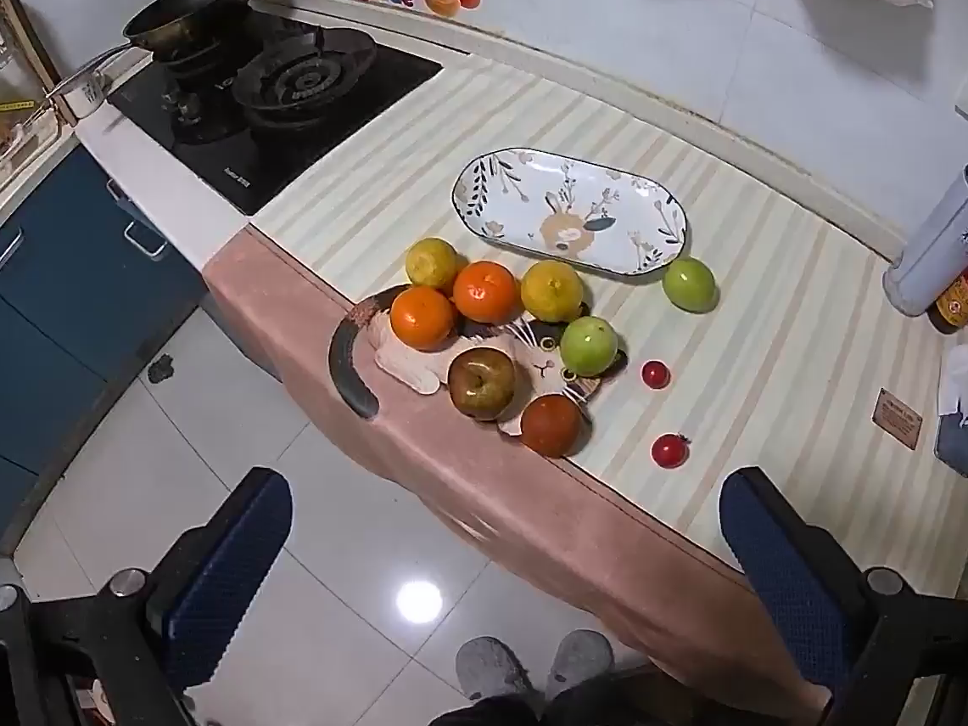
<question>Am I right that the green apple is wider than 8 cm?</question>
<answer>no</answer>
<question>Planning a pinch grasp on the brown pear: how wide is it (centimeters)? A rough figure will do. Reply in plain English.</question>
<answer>I'd put it at 6 cm.</answer>
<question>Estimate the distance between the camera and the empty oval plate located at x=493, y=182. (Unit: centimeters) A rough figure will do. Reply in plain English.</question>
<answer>Close to 63 cm.</answer>
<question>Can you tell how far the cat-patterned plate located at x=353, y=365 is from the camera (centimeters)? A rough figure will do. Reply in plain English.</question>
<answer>Maybe 52 cm.</answer>
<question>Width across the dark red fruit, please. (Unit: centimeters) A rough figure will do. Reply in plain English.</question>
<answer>I'd say 6 cm.</answer>
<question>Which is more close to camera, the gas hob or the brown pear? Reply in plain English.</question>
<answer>The nearer one is the brown pear.</answer>
